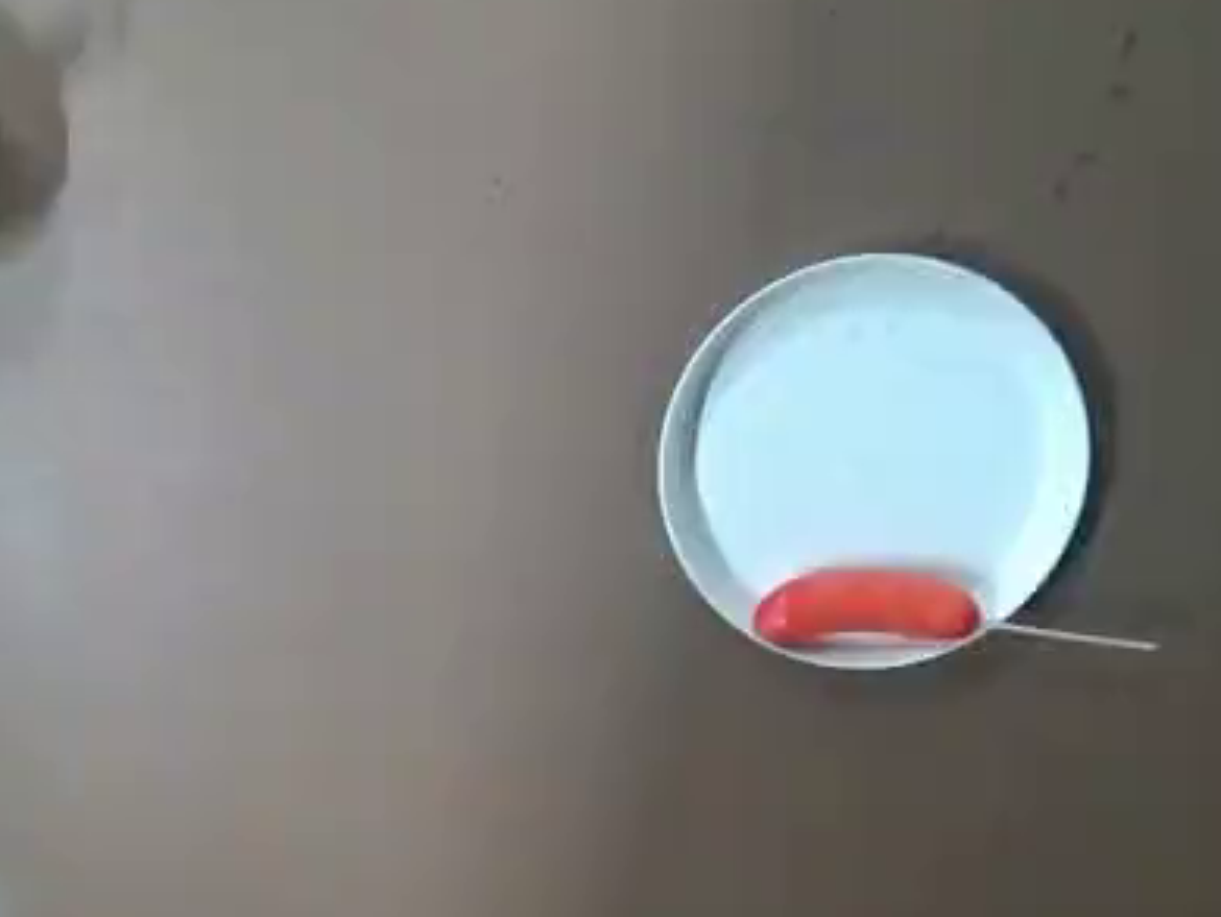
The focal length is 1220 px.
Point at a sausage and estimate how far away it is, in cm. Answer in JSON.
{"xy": [837, 602], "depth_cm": 54.4}
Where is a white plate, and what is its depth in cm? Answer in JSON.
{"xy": [881, 414], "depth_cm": 53.4}
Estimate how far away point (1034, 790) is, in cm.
57.9
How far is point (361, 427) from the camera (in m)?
0.574
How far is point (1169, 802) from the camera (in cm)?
57.1
